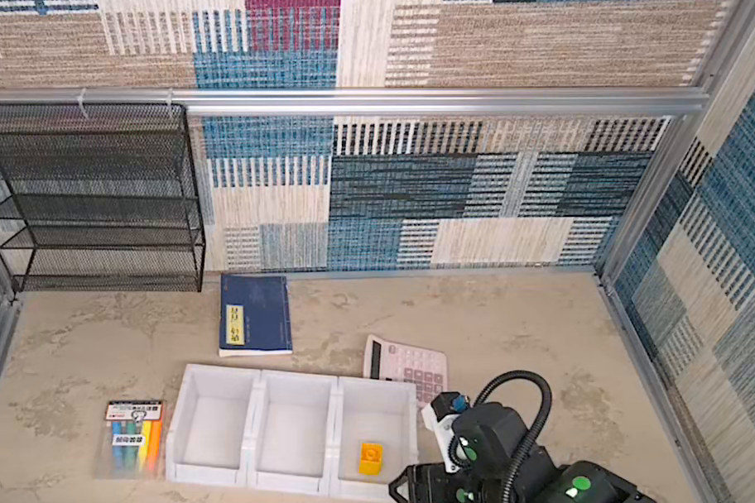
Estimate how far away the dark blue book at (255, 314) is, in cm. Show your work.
Physical size ≈ 12.7 cm
Edges: (220, 314), (290, 314)
Size in pixels = 290 - 220 = 70 px
Focal length ≈ 630 px
Distance = focal length * physical size / size in pixels = 630 * 12.7 / 70 = 114.3 cm
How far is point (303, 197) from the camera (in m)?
1.133
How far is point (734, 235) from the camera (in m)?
0.923
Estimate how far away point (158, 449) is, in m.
0.973
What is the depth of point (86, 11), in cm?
86.6
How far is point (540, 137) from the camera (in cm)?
104.9
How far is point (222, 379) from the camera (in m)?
1.002
